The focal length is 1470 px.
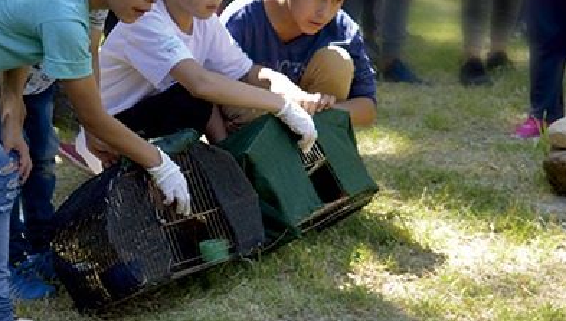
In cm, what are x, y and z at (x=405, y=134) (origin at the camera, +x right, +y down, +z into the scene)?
(50, -11, 596)

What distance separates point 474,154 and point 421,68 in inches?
70.9

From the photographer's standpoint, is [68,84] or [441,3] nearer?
[68,84]

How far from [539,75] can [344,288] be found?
6.73ft

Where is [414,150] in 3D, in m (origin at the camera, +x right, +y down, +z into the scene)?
(0.51, -0.04, 5.72)

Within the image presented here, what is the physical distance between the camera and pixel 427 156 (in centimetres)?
563

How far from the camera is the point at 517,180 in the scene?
5.27 m

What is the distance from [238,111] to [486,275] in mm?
969

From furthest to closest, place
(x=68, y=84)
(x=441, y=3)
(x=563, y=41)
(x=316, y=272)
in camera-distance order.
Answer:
(x=441, y=3) → (x=563, y=41) → (x=316, y=272) → (x=68, y=84)

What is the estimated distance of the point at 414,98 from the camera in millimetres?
6648

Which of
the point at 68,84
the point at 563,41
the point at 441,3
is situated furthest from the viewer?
the point at 441,3

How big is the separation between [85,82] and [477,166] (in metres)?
2.24

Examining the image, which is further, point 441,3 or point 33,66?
point 441,3

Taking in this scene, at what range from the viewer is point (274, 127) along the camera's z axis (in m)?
4.37

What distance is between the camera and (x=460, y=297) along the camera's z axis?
4.14 metres

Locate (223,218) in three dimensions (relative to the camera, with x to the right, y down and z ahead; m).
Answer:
(-0.17, 0.16, 4.22)

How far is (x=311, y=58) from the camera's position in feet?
15.8

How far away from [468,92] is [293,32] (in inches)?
84.3

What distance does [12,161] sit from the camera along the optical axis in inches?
145

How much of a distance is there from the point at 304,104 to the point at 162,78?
0.45 metres

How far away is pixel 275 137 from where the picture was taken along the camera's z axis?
438 cm

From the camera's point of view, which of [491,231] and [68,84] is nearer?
[68,84]

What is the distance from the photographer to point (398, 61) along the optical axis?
7064 mm
